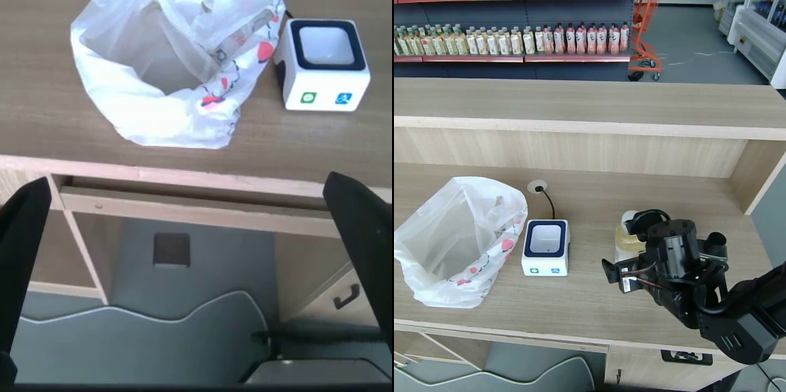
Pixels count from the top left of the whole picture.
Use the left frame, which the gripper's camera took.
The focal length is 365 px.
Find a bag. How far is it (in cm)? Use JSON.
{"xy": [169, 71], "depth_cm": 51.4}
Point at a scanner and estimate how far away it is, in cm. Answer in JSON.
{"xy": [327, 65], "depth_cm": 44.2}
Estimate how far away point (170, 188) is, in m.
0.54
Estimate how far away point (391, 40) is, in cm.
56.7
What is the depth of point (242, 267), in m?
1.11
